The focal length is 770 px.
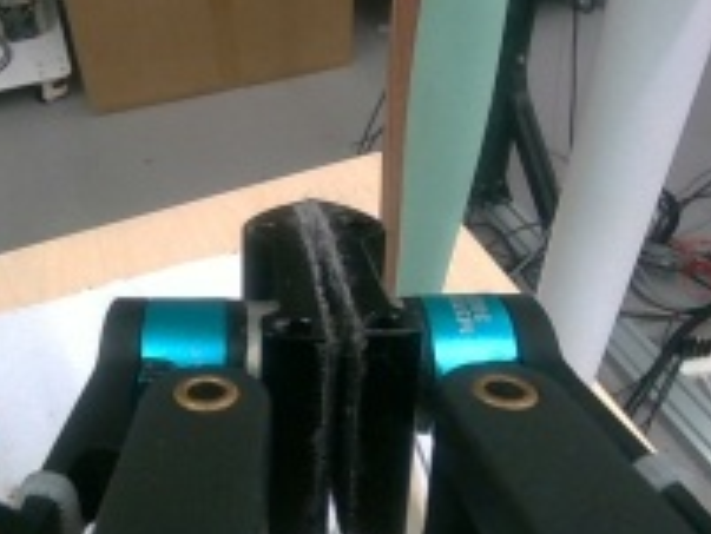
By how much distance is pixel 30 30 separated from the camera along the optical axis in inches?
80.76

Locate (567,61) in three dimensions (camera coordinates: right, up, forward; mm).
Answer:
(551, 548, 2142)

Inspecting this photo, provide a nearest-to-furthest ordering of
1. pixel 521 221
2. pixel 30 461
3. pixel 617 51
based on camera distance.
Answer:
pixel 617 51 → pixel 30 461 → pixel 521 221

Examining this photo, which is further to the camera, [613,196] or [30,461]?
[30,461]

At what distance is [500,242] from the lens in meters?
1.594

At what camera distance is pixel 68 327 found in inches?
23.24

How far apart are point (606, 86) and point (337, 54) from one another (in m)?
2.004

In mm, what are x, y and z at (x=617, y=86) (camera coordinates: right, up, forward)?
(49, 35, 156)

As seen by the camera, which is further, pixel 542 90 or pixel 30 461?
pixel 542 90

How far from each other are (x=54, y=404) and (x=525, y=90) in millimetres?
1168

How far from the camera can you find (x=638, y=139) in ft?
0.528

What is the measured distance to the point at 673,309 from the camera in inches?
58.73

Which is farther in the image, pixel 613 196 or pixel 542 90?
pixel 542 90

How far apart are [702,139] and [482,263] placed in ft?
4.666

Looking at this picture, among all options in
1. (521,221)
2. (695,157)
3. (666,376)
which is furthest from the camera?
(695,157)

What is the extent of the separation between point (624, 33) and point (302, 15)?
6.314 ft

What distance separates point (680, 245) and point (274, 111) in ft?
3.143

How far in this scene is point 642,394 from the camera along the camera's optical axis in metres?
1.341

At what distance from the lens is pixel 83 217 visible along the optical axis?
1.628 meters

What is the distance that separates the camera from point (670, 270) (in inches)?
61.15

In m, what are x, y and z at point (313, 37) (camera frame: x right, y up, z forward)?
(-0.117, 0.608, 2.020)

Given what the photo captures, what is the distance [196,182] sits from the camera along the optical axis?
1721 mm

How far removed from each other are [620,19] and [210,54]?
74.80 inches
